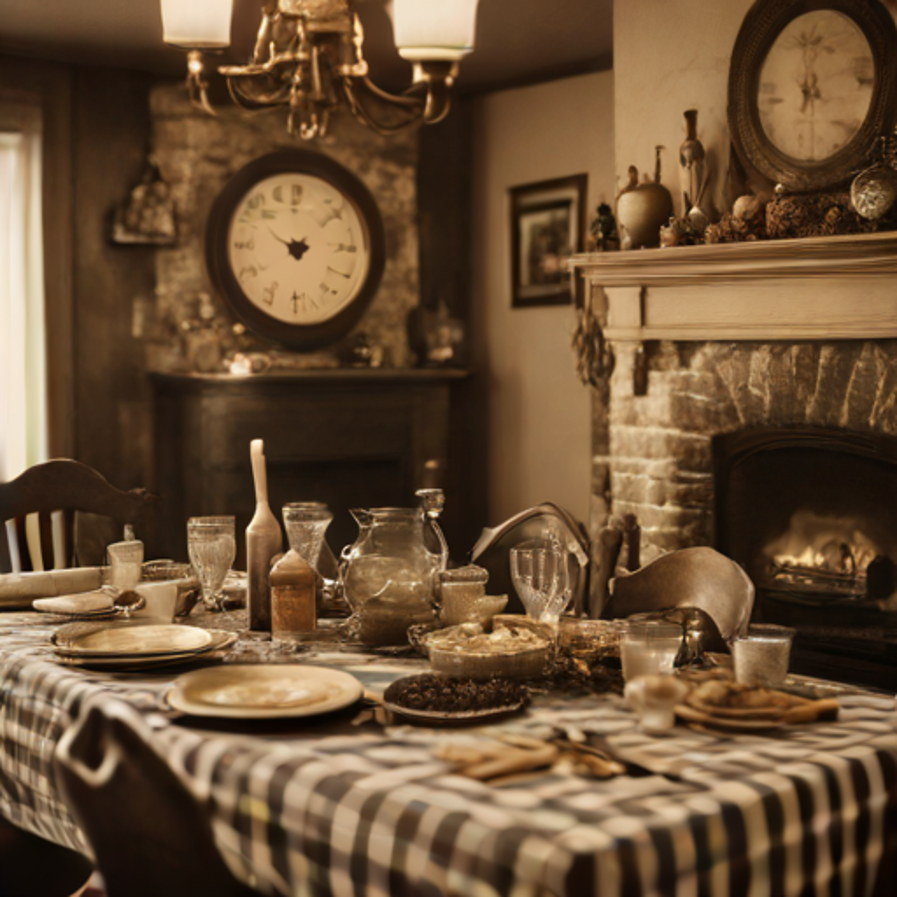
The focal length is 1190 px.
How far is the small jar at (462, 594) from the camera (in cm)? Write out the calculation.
Endpoints: (462, 565), (462, 622)
True size ≈ 9.7 cm
Size in the image = 622 - 565 = 57 px
Distance = focal length * true size / size in the image = 1190 * 9.7 / 57 = 202.5 cm
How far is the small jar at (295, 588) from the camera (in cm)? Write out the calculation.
Endpoints: (292, 548), (293, 638)
True size ≈ 15.5 cm
Size in the image = sqrt((293 - 292)^2 + (638 - 548)^2) = 90 px
Distance = focal length * true size / size in the image = 1190 * 15.5 / 90 = 204.9 cm
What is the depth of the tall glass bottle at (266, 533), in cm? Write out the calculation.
Endpoints: (262, 440), (261, 631)
True size ≈ 34.8 cm
Size in the image = sqrt((262 - 261)^2 + (631 - 440)^2) = 191 px
Distance = focal length * true size / size in the image = 1190 * 34.8 / 191 = 216.8 cm
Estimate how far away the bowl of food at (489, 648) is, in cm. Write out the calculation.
Endpoints: (428, 651), (550, 651)
True size ≈ 17.9 cm
Size in the image = 550 - 428 = 122 px
Distance = focal length * true size / size in the image = 1190 * 17.9 / 122 = 174.6 cm
